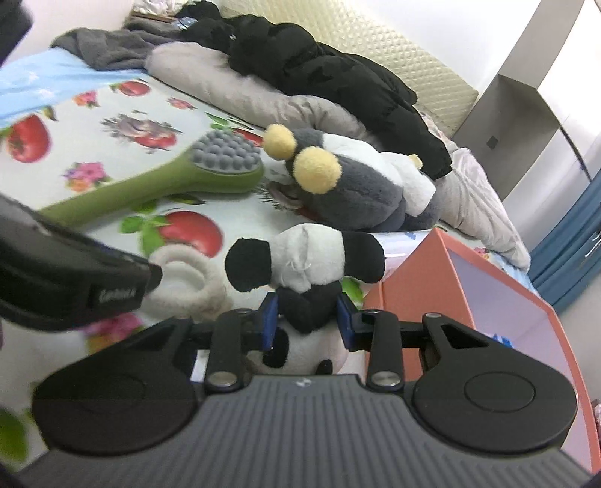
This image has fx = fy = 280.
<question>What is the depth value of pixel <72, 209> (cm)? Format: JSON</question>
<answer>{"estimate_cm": 18}</answer>
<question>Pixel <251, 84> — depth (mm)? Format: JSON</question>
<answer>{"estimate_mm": 540}</answer>
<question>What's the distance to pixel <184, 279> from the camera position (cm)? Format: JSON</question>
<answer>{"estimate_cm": 21}</answer>
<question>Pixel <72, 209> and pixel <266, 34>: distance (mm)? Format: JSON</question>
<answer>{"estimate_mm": 542}</answer>
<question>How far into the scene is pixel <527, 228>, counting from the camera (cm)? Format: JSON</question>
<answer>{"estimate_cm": 171}</answer>
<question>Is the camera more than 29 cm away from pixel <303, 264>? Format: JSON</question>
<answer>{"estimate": false}</answer>
